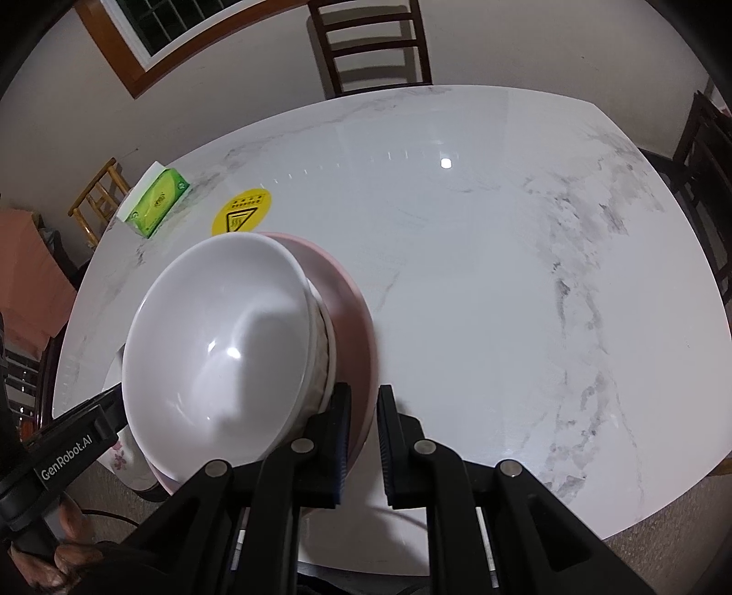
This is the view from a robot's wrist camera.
Question: depth of the spot at (267, 151)
(in mm)
Answer: 403 millimetres

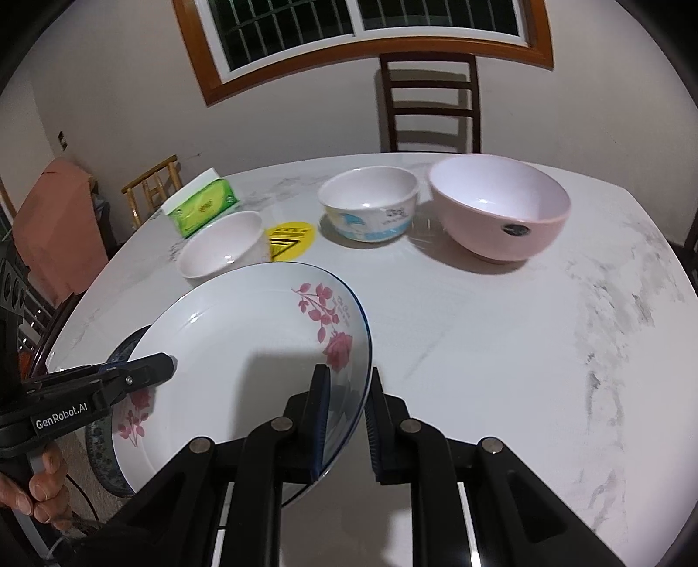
Question: depth of the spot at (391, 315)
(in mm)
Answer: 234 millimetres

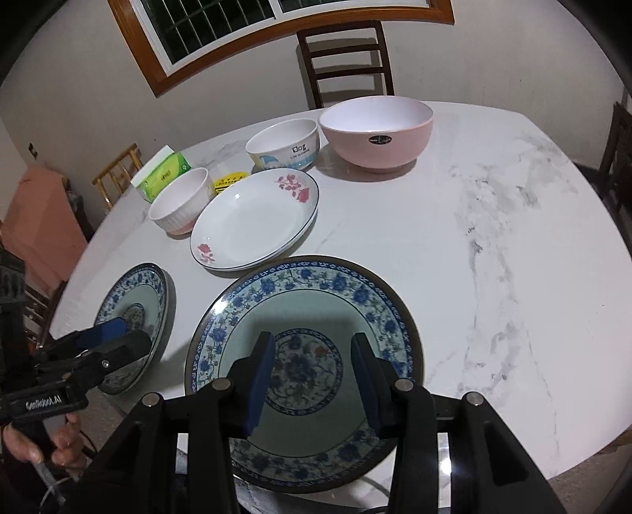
Question: depth of the spot at (211, 360)
(in mm)
Answer: 198 millimetres

